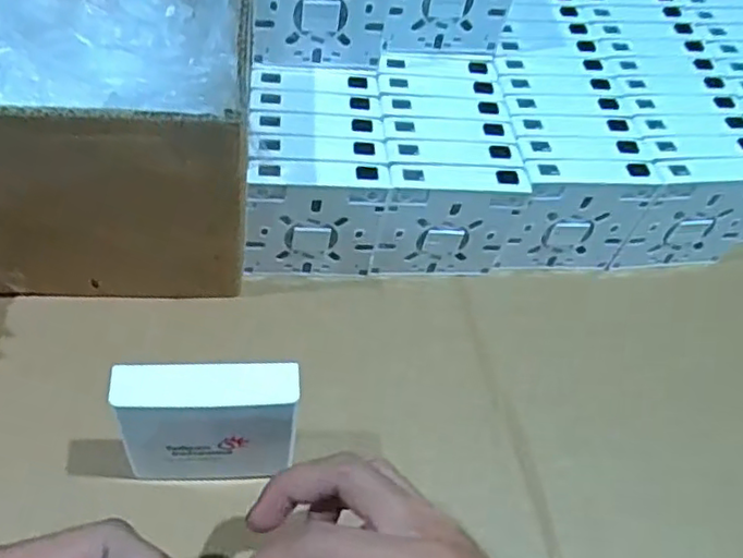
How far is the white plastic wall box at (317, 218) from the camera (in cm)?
43.8
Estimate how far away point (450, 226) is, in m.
0.436
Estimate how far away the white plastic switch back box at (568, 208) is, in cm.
45.7
